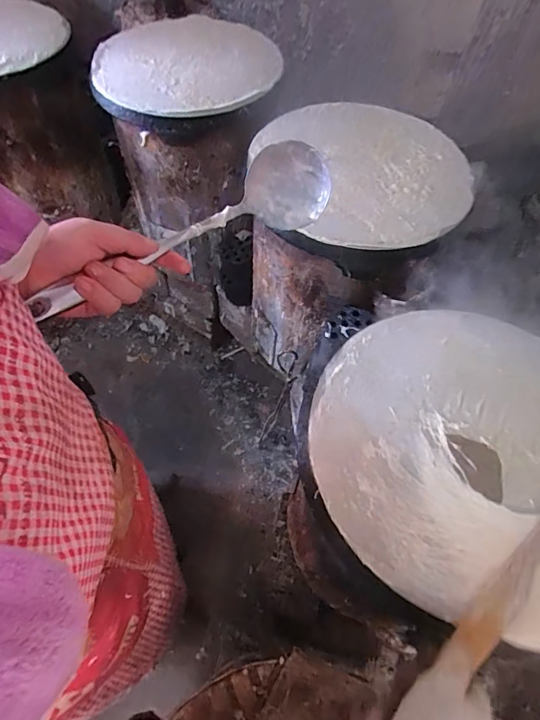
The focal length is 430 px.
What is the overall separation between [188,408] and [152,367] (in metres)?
0.209

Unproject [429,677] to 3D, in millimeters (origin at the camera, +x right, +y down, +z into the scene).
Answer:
(133, 264, 357)

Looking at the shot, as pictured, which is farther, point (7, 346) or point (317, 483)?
point (317, 483)

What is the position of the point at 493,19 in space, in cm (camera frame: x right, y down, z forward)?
(70.5, -107.5, 135.5)

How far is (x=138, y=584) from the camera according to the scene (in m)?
0.449

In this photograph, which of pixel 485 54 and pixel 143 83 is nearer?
pixel 143 83

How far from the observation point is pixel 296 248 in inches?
27.79

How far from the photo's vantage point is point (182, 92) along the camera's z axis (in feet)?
2.880

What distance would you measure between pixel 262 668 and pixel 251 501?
840 mm

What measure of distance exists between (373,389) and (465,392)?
0.366 ft

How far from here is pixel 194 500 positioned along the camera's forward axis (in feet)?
4.279

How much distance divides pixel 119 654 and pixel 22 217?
426 mm

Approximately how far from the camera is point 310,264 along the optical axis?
0.726 metres

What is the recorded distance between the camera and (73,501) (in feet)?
0.928

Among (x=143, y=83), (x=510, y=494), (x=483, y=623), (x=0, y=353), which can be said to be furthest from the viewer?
(x=143, y=83)

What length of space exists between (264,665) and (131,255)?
451 millimetres

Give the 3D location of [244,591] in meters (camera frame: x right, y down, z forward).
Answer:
(-0.070, 0.629, 1.166)

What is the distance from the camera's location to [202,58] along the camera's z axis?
94.5 centimetres

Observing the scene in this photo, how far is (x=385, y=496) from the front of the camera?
46.3 centimetres

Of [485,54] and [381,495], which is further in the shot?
[485,54]

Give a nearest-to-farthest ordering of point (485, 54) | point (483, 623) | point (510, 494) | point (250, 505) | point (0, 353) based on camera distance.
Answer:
1. point (0, 353)
2. point (483, 623)
3. point (510, 494)
4. point (250, 505)
5. point (485, 54)

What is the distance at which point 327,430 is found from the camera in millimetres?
502

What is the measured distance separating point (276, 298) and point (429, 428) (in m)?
0.465
